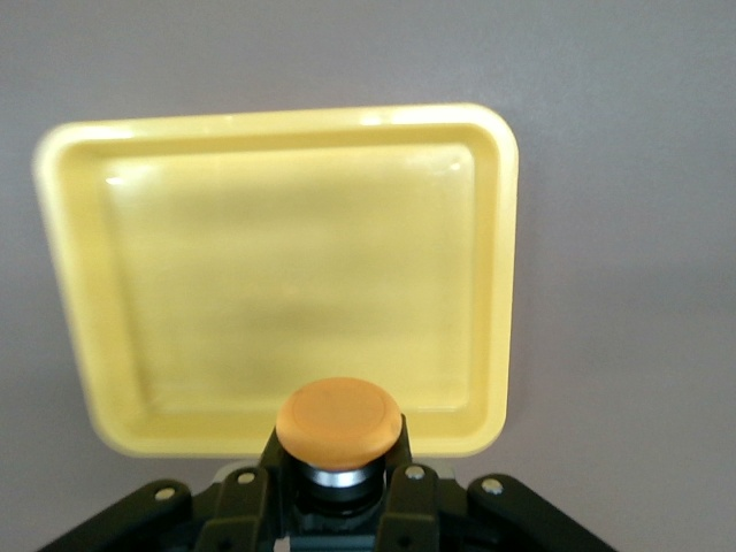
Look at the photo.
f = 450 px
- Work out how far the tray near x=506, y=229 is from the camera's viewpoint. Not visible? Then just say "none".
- Looks like 30.2 cm.
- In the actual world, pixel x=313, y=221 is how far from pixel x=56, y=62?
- Roughly 21.1 cm in a straight line.
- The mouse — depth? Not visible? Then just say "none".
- none
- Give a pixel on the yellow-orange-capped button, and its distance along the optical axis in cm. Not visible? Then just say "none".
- x=339, y=422, 13.0 cm
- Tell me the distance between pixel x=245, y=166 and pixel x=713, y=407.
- It comes to 41.1 cm.
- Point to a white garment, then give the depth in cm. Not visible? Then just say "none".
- none
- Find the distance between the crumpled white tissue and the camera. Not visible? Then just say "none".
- none
